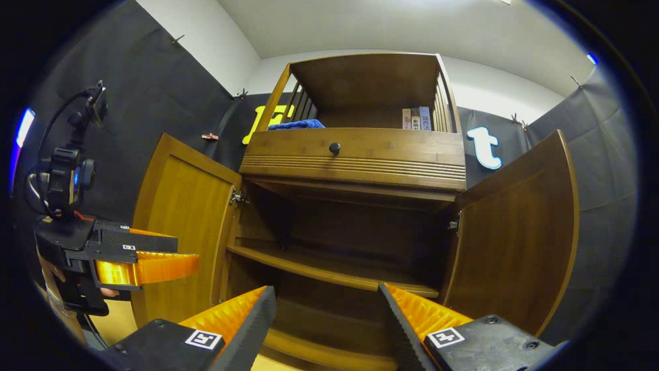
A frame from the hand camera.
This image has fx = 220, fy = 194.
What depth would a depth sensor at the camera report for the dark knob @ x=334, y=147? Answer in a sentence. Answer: Relative to the camera, the dark knob @ x=334, y=147 sits at a depth of 18.5 inches.
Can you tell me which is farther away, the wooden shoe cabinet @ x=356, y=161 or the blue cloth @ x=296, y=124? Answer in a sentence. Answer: Ranking the wooden shoe cabinet @ x=356, y=161 and the blue cloth @ x=296, y=124 by depth, the farther comes out as the blue cloth.
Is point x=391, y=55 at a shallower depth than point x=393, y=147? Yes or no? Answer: no
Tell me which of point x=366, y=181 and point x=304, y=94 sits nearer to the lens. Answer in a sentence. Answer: Of the two, point x=366, y=181 and point x=304, y=94, the one nearest the camera is point x=366, y=181.
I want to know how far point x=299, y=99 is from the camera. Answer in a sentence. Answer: Along the camera's viewing axis, point x=299, y=99 is 36.1 inches out.
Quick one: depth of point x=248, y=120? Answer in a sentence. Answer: Point x=248, y=120 has a depth from the camera of 49.1 inches.
